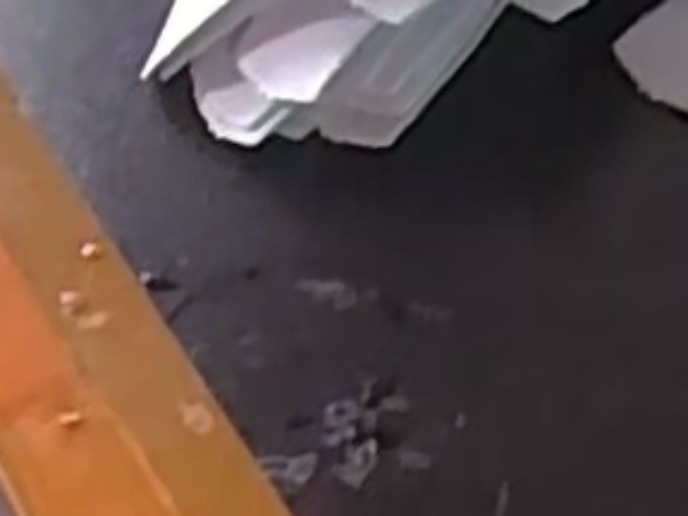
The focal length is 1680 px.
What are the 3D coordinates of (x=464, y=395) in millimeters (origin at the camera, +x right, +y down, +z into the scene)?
(25, 29, 355)

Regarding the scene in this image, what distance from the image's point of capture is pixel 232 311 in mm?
381

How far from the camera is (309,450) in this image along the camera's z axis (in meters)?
0.346

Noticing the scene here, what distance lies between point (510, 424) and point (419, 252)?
0.189 feet

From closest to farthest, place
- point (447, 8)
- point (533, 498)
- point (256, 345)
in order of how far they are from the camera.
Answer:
point (533, 498), point (256, 345), point (447, 8)

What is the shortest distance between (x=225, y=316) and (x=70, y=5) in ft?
0.480

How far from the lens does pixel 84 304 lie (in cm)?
38.9

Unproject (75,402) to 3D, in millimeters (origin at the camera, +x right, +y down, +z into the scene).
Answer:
(-58, 31, 368)

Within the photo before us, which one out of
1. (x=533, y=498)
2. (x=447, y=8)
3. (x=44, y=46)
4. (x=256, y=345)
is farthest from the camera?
(x=44, y=46)

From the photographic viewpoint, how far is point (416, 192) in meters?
0.409

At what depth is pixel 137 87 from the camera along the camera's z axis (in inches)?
17.76

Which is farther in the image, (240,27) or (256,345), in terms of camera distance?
(240,27)

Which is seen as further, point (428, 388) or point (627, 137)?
point (627, 137)

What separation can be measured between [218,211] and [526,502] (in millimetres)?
121

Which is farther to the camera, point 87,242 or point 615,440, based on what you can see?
point 87,242

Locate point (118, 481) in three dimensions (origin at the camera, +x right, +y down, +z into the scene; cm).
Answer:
(-4.6, 4.5, 34.7)

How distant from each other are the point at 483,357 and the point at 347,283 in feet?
0.131

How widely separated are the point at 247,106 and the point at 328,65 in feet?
0.078

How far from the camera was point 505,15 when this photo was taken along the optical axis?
433 mm

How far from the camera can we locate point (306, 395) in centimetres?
35.7

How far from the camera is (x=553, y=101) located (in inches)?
16.71

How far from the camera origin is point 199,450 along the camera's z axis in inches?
13.77

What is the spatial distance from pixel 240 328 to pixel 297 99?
7.2 cm
